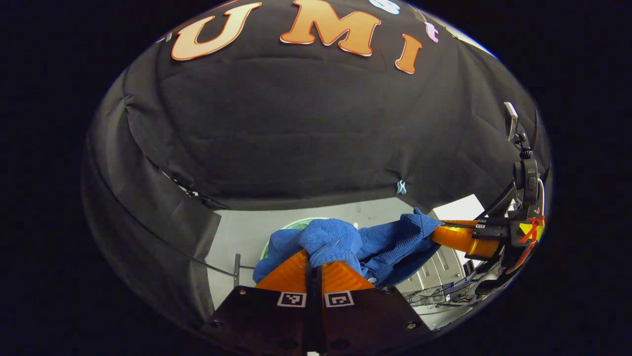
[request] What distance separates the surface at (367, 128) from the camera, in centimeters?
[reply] around 69.6 cm
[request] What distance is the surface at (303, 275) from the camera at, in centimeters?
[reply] around 9.4 cm
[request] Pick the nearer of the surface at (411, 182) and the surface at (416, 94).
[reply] the surface at (416, 94)
